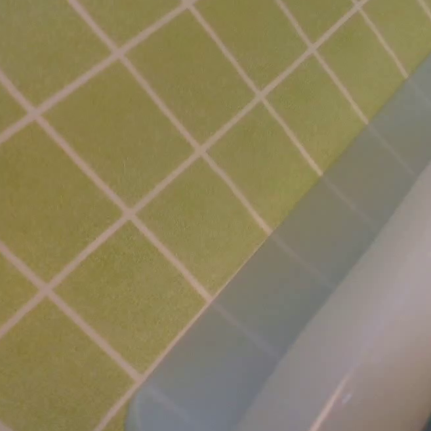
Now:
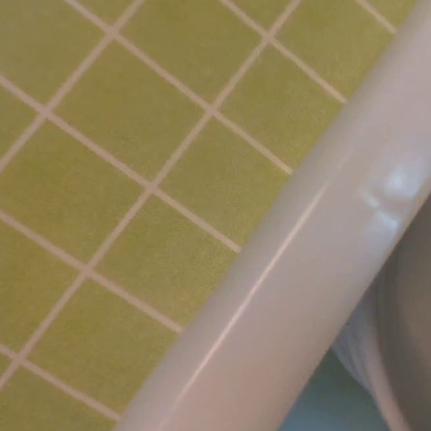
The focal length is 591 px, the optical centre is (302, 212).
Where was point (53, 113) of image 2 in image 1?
[43, 116]
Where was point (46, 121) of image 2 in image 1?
[34, 123]
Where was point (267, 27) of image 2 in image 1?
[259, 86]
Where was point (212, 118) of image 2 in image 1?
[199, 158]
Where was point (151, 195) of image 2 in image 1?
[128, 222]
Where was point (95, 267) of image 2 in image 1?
[55, 288]
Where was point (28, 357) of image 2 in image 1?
out of view
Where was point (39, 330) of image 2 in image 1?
out of view
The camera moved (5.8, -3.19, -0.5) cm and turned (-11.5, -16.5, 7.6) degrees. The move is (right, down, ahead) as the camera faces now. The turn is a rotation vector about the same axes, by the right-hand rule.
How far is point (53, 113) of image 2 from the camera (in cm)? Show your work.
Same point in image 1: (43, 116)
Lens distortion: small
With the camera's turn undone = (43, 116) rotated by (11.5, 16.5, -7.6) degrees = (203, 25)
Shift in x = 203 - 53 = 150 px
Pixels from centre = 203 - 302 = -99 px
Depth = (focal length * move right - pixels from centre * move ahead) / shift = (591 * 5.8 - (-99) * (-0.5)) / 150 = (3427.8 - 49.5) / 150 = 3378.3 / 150 = 22.5 cm
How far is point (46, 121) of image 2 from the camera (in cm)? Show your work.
Same point in image 1: (34, 123)
Lens distortion: small
With the camera's turn undone = (34, 123) rotated by (11.5, 16.5, -7.6) degrees = (197, 34)
Shift in x = 197 - 46 = 151 px
Pixels from centre = 197 - 302 = -105 px
Depth = (focal length * move right - pixels from centre * move ahead) / shift = (591 * 5.8 - (-105) * (-0.5)) / 151 = (3427.8 - 52.5) / 151 = 3375.3 / 151 = 22.4 cm
